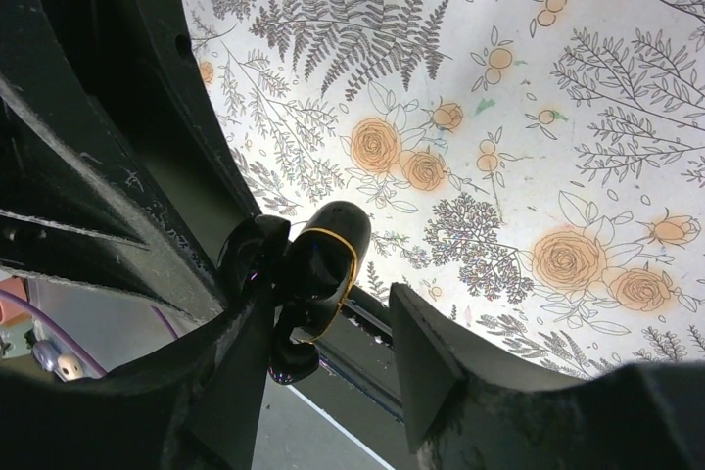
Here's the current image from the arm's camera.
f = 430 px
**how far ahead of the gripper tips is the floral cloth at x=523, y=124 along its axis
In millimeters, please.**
130 millimeters

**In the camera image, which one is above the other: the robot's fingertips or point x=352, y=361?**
the robot's fingertips

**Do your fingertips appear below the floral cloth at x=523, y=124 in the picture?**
yes

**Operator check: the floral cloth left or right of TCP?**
right

